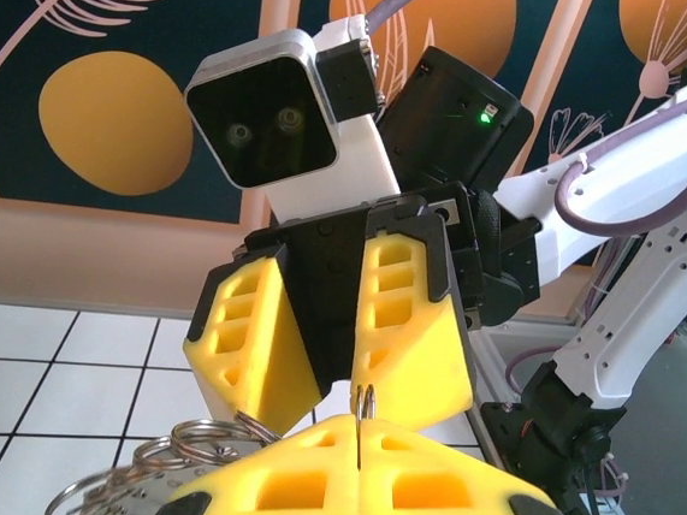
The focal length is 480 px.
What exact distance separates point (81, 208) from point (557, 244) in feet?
1.957

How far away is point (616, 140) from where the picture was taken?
1.033 feet

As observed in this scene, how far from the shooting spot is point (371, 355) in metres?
0.117

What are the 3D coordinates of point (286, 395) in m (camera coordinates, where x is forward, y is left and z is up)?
(0.143, 0.017, -0.042)

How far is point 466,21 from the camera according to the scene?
0.583m

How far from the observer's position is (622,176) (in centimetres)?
29.6

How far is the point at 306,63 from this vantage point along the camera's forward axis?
0.144 m

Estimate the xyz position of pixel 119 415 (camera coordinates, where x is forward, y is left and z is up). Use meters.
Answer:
(0.500, 0.237, -0.168)

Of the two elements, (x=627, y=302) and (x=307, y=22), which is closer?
(x=627, y=302)

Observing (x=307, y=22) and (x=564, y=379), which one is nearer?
(x=564, y=379)

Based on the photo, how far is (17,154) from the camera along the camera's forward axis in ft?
1.947

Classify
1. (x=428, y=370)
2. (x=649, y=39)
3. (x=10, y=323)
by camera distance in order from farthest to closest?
(x=649, y=39) > (x=10, y=323) > (x=428, y=370)

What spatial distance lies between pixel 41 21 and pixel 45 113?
0.337 ft

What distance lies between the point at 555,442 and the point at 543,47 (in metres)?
0.480

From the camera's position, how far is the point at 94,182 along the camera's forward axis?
62.4cm

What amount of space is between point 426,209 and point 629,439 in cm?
64.0

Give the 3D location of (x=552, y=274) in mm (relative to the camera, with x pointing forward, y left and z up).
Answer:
(303, -135, -11)

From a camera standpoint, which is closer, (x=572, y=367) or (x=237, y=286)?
(x=237, y=286)

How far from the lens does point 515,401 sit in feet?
2.112

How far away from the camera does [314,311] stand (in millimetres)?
187

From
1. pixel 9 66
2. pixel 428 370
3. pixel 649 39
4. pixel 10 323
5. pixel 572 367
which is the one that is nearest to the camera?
pixel 428 370

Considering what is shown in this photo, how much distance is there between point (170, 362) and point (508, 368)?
18.55 inches

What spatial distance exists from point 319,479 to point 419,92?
20.4cm
